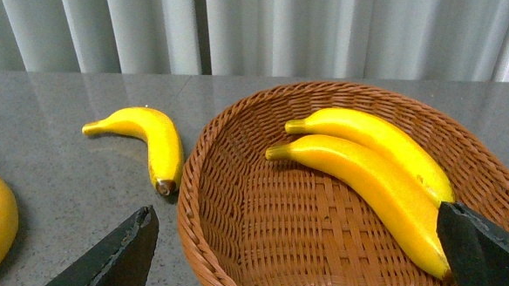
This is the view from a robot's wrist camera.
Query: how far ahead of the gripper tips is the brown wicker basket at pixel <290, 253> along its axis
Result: 11.4 centimeters.
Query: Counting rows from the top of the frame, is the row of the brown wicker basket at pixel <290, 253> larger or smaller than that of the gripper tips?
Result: Larger.
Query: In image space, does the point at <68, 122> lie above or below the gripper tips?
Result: Above.
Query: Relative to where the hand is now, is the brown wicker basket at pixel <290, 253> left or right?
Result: Right.
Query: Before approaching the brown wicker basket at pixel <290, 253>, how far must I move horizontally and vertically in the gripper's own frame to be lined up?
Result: Right by 1.6 centimeters; down by 14.8 centimeters.
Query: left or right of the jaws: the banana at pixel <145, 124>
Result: Left.
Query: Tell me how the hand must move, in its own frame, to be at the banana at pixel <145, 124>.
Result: Left by 14.2 centimeters; down by 12.3 centimeters; forward by 28.2 centimeters.
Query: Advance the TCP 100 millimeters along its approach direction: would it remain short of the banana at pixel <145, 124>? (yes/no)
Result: Yes.
